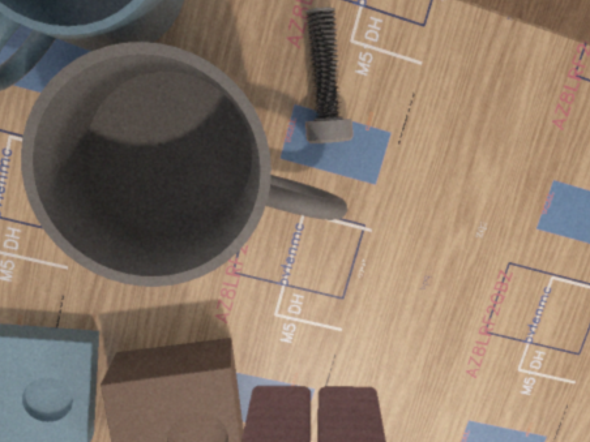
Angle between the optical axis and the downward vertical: 11°
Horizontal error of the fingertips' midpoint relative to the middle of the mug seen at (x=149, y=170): 5 cm
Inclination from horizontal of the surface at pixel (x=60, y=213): 90°
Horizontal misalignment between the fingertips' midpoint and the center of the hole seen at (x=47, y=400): 16 cm
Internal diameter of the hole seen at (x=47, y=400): 3 cm
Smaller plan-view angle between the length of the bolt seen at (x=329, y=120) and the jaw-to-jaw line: 85°
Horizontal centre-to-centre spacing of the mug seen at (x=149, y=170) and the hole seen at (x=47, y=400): 15 cm
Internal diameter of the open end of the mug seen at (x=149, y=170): 9 cm
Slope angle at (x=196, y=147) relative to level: 0°
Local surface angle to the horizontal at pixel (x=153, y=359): 90°
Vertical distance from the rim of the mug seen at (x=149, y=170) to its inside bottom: 8 cm
